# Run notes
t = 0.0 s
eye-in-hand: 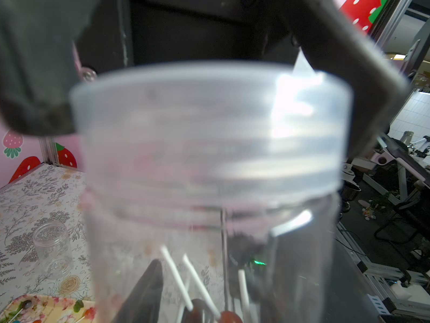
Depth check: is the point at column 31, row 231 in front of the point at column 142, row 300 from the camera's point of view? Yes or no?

No

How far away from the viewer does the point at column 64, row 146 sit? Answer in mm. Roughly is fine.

683 mm

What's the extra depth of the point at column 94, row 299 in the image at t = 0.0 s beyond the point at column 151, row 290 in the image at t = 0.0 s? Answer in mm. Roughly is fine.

299 mm

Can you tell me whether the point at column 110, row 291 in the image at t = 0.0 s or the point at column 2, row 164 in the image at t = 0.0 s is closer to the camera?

The point at column 110, row 291 in the image at t = 0.0 s

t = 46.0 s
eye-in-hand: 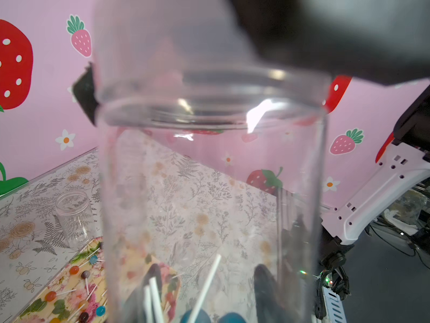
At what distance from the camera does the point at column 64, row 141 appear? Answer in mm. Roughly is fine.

553 mm

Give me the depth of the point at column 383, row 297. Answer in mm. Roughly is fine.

448 mm

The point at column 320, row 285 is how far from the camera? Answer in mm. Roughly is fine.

427 mm

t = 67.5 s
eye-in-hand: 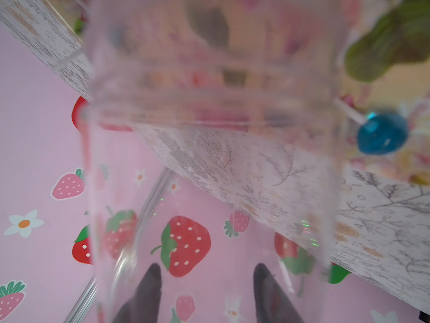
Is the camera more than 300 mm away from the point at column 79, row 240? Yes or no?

Yes

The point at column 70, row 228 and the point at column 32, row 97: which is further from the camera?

The point at column 70, row 228

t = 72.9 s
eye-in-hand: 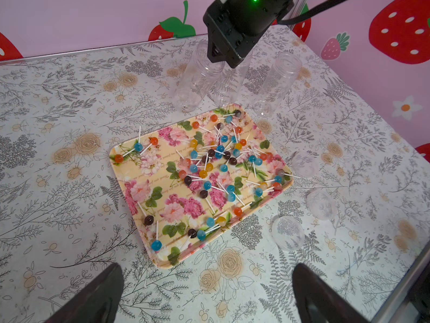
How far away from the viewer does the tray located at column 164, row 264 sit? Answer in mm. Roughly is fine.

249 mm

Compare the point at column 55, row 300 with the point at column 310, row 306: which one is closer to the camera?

The point at column 310, row 306

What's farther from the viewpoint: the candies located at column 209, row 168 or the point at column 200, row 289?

The candies located at column 209, row 168

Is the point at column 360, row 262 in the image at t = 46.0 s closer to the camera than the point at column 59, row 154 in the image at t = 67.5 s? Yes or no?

No

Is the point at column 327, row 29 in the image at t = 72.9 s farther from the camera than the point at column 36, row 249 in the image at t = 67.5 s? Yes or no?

Yes

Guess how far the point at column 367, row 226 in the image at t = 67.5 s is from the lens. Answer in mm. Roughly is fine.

173 mm

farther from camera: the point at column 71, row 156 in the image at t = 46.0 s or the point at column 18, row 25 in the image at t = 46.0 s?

The point at column 71, row 156 in the image at t = 46.0 s

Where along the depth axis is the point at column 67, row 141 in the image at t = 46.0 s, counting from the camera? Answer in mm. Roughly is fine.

566 mm

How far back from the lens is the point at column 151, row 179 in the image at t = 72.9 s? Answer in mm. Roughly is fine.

307 mm

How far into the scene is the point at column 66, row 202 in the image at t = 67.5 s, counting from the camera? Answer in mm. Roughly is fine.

412 mm

